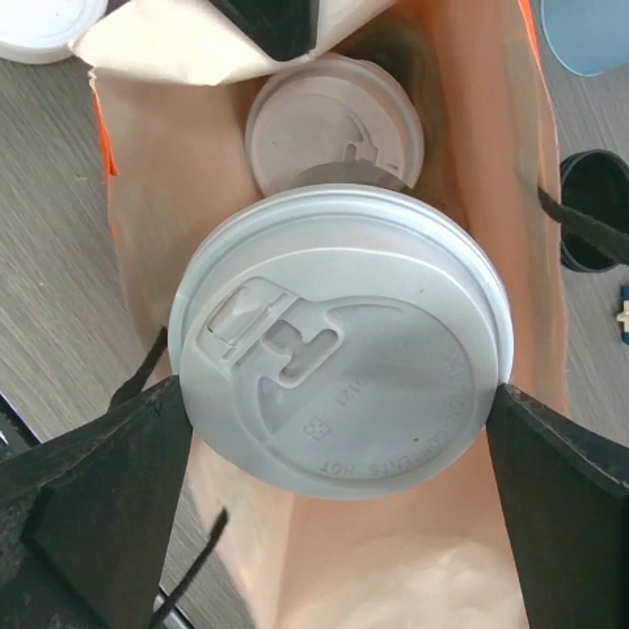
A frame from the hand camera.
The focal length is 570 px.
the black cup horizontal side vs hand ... right
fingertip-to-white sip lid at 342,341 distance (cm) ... 2.2
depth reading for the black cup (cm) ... 43.6
